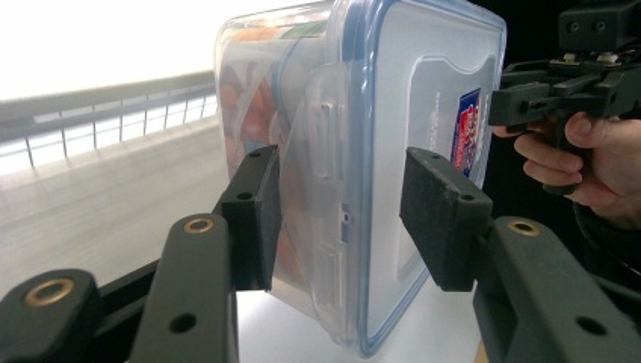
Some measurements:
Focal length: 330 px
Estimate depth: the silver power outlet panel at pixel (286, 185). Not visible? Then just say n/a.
n/a
